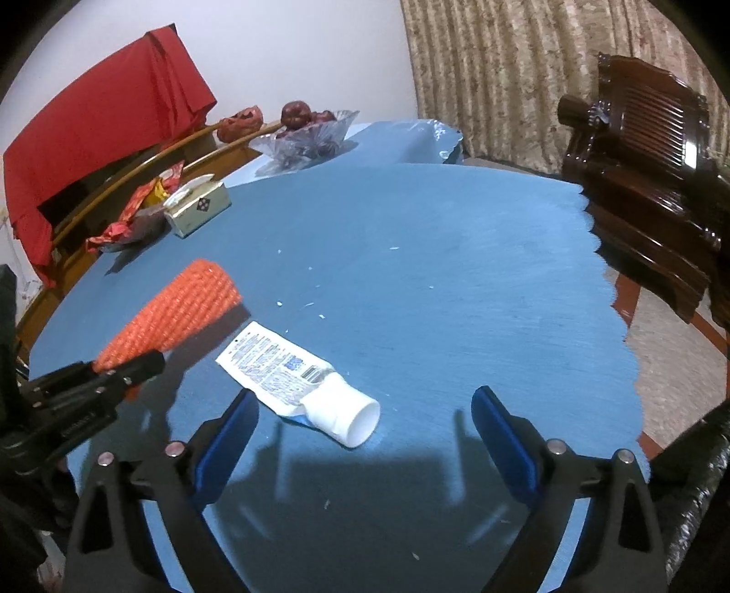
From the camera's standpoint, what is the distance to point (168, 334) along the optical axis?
163 millimetres

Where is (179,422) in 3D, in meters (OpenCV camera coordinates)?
(-0.135, 0.081, 0.161)

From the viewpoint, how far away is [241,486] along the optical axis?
4.89 inches

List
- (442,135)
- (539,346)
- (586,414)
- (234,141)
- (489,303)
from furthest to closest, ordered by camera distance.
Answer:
1. (234,141)
2. (442,135)
3. (489,303)
4. (539,346)
5. (586,414)

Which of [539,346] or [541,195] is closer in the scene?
[539,346]

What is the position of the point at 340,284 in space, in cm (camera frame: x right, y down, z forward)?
(-2.0, -2.1, 22.7)

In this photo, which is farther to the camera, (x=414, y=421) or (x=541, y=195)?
(x=541, y=195)

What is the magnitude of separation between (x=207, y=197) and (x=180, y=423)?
1.354 feet

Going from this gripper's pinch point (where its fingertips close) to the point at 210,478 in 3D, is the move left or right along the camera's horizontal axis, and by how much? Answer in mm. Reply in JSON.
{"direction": "left", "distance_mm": 47}

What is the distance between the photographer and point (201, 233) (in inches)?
16.01

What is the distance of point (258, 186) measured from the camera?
0.488 m

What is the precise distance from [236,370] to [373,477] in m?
0.119

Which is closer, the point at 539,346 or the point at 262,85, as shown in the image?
the point at 539,346

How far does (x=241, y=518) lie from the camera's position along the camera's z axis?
11.0cm

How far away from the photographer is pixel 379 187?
1.121ft

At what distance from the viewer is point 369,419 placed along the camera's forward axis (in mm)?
130

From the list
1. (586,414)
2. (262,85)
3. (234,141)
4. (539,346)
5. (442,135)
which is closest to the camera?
(586,414)

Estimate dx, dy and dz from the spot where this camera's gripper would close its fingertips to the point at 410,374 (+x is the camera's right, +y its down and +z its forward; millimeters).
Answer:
(25, 1, 29)

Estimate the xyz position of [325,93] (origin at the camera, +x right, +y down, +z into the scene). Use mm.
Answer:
(-268, -1477, 1478)

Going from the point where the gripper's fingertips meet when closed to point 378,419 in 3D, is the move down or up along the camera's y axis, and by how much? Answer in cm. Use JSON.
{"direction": "down", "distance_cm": 2.2}

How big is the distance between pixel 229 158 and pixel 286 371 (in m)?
1.286

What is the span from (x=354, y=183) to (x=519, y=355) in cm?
32.1

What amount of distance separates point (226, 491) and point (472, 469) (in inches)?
5.30

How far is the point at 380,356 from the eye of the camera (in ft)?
0.563

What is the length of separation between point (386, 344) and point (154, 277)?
38.7cm

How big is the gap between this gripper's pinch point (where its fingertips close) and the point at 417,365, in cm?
4.5

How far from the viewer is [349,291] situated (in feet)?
0.720
